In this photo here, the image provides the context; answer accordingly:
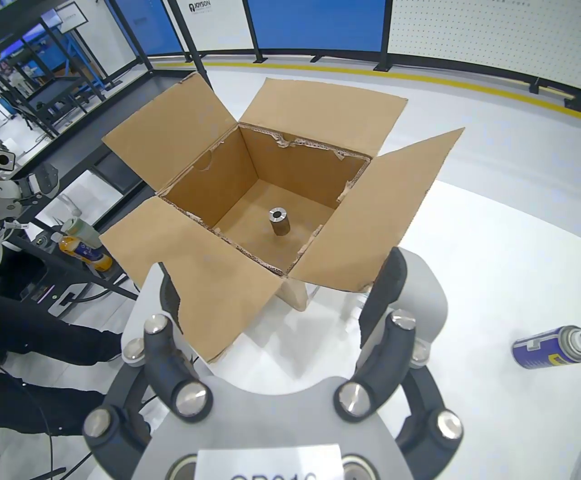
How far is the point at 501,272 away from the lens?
1.141 feet

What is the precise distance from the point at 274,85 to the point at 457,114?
1.729 metres

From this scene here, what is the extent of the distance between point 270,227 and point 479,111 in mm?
1947

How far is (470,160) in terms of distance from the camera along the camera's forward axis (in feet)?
4.138

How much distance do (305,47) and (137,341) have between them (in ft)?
9.894

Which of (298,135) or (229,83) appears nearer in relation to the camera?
(298,135)

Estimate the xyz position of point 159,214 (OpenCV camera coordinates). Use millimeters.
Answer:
(-203, -32, 356)

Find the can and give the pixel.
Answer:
[550, 347]

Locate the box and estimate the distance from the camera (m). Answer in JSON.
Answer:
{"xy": [327, 113], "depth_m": 0.377}

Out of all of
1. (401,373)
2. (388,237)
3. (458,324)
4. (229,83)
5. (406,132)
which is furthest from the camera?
(229,83)

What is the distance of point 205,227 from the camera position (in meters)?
0.341

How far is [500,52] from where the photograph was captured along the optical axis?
4.795 feet

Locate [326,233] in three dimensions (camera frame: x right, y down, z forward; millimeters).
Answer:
(53, -1, 279)

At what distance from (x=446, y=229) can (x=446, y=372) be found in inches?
9.64

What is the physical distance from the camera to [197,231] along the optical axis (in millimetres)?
317

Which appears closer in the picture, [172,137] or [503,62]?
[172,137]

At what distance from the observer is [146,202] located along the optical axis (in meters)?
0.386

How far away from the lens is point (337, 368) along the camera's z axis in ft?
1.103

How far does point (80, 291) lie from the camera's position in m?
1.249
